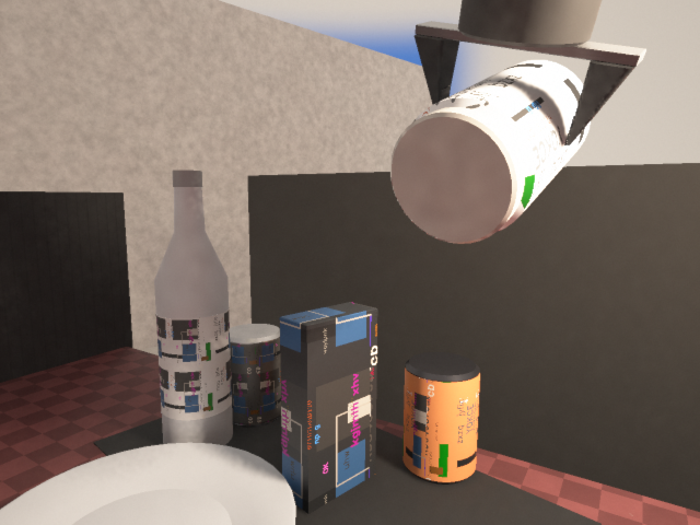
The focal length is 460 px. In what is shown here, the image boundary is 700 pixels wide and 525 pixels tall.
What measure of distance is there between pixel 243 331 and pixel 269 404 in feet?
0.303

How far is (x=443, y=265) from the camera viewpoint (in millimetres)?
875

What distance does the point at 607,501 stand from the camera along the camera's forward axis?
16.70 inches

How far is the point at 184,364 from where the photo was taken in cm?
47.9

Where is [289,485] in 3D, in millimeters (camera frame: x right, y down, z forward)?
(-55, 202, 419)

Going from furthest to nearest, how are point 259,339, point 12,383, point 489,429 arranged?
point 489,429
point 12,383
point 259,339

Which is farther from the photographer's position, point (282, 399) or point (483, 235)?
point (282, 399)

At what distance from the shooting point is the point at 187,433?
1.606 ft

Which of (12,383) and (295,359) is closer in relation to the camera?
(295,359)

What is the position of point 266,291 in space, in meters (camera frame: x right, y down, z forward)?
(-0.204, 0.071, 1.124)

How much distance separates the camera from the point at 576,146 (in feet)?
1.039

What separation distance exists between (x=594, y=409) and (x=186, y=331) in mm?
666

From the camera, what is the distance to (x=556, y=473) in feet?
1.534

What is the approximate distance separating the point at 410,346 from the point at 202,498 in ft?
1.893

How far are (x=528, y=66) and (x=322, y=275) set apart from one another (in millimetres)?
756

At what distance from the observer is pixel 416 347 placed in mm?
926

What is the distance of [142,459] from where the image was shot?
45.6cm
